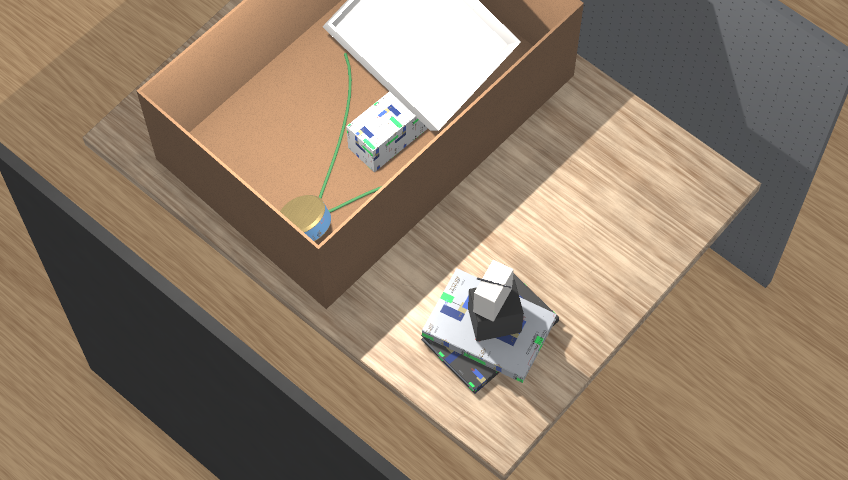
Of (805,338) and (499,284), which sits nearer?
(499,284)

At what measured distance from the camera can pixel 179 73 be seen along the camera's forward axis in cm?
281.7

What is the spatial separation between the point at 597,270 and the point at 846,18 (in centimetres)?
141.0

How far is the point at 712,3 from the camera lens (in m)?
3.057

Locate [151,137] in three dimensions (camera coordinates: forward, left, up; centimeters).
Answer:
(288.2, 44.3, 16.7)

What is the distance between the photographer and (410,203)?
2813 millimetres

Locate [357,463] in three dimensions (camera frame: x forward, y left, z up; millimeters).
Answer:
(2609, 98, -329)

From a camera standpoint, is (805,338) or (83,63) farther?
(83,63)

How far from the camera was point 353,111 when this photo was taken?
2.991m

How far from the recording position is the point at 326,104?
2997 mm

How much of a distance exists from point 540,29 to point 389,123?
1.034ft

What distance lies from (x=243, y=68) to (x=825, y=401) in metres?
1.404

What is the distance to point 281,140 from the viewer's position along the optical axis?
296.7cm

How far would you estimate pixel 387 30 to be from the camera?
2.887 m

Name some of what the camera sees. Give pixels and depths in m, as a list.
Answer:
- book [493, 351]: 2.756 m

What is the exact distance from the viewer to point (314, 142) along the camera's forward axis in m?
2.965

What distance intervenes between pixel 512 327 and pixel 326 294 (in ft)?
0.978
